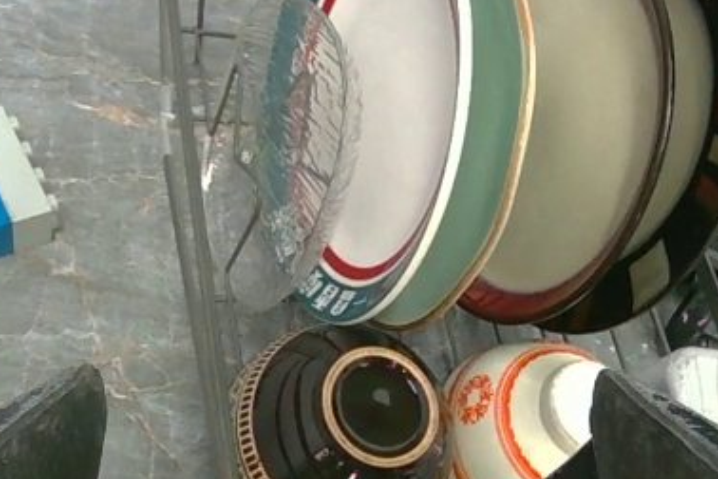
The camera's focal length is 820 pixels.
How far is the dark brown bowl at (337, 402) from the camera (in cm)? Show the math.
True span ≈ 8.7 cm
Edge pixels: (241, 464), (439, 405)
Span in pixels = √((439 - 241)² + (464 - 405)²) = 207 px
Distance from the camera = focal length · true span / span in pixels = 820 · 8.7 / 207 = 34.5 cm
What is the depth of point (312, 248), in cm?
36.2
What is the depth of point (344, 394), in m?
0.339
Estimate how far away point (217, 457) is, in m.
0.391
